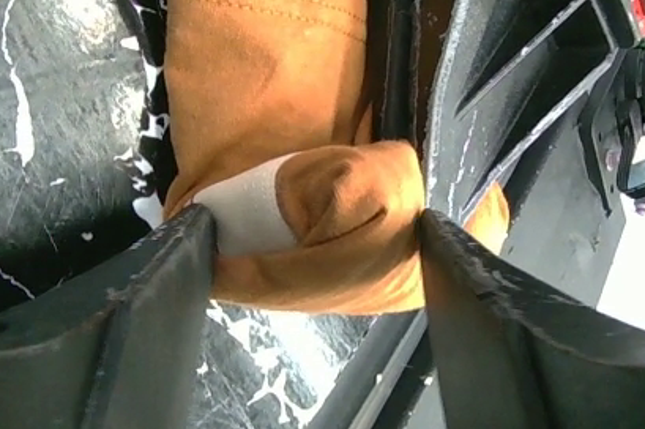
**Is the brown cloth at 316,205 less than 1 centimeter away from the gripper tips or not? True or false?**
False

